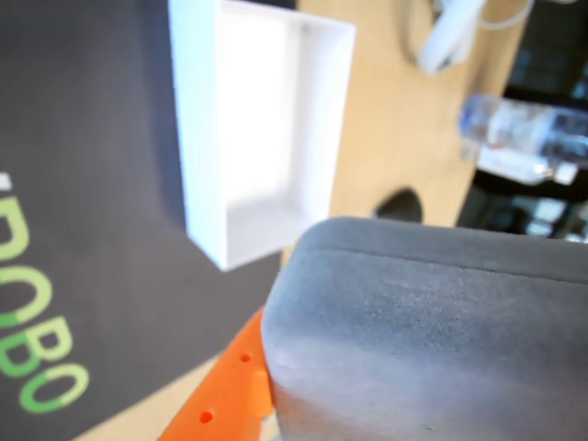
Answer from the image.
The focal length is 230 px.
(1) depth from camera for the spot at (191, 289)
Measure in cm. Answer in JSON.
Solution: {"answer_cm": 31.4}
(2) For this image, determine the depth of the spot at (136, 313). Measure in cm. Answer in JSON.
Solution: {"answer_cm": 28.3}
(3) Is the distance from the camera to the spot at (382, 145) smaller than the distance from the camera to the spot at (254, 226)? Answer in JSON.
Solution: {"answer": false}
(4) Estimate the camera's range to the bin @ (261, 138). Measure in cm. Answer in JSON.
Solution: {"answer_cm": 28.2}
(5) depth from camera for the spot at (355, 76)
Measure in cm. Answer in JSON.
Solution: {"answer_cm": 32.0}
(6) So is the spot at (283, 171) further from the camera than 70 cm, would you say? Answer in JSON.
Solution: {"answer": false}
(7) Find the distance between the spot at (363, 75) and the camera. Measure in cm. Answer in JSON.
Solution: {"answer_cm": 32.7}
